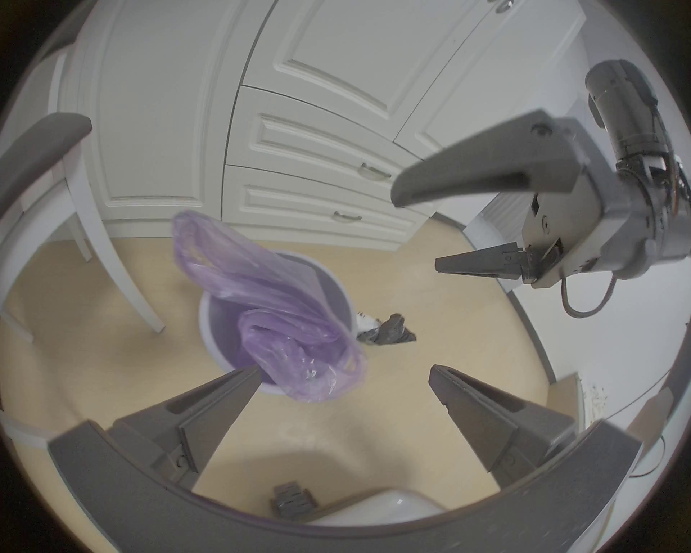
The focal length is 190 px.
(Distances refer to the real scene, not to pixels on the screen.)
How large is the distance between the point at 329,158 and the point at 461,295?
1.101 meters

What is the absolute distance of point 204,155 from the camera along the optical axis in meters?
0.312

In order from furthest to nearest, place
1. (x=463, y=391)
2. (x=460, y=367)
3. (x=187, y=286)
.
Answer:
1. (x=460, y=367)
2. (x=187, y=286)
3. (x=463, y=391)

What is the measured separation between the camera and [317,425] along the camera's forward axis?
364 millimetres

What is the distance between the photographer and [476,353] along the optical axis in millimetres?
801

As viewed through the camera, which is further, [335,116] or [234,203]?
[234,203]

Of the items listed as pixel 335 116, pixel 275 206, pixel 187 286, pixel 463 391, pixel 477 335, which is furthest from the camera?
pixel 477 335

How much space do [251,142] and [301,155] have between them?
0.409 feet

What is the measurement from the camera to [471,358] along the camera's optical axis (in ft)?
2.487

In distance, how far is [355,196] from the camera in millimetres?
572

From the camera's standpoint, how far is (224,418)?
0.057 metres

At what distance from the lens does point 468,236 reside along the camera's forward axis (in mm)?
2173

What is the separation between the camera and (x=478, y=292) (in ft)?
4.154

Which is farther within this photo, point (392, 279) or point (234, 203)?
point (392, 279)

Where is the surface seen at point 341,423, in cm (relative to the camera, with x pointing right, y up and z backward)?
(-1.0, -35.9, -38.7)

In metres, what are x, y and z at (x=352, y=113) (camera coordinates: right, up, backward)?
(0.018, 0.385, -0.350)

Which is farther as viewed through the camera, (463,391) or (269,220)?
(269,220)

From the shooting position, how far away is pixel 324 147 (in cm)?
40.6

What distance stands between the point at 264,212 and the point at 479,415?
601 mm

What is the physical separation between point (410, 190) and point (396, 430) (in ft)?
1.977

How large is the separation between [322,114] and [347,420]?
28.71 inches

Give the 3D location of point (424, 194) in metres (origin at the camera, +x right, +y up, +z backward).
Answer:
(0.032, 0.033, -0.068)

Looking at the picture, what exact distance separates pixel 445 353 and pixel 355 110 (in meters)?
0.888
